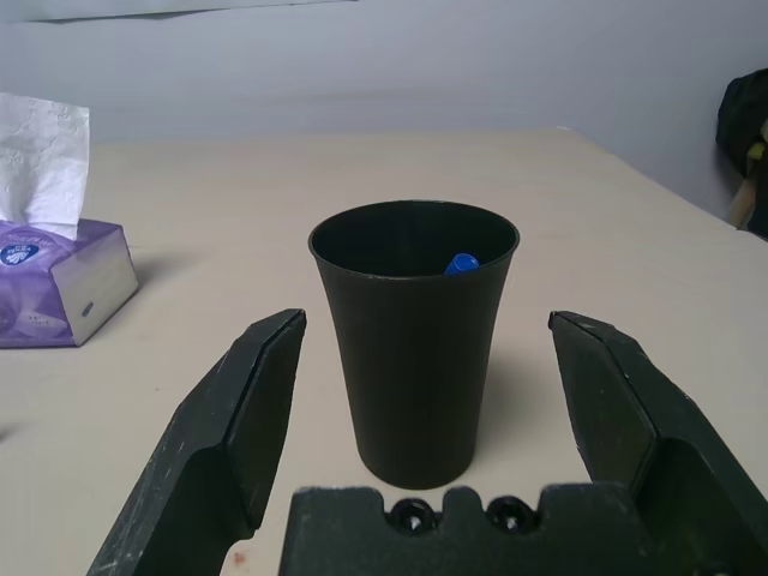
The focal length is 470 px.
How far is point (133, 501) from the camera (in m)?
0.071
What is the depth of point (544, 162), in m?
0.749
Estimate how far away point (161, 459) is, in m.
0.076
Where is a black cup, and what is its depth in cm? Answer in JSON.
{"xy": [415, 336], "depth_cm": 17.2}
